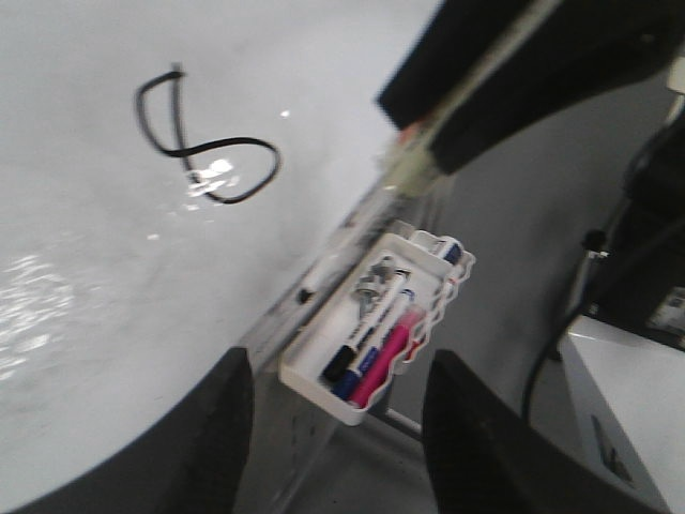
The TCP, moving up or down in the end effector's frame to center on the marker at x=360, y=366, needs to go 0.195 metres down.
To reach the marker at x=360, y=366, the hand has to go right.
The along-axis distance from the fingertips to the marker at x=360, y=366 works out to 0.292 metres.
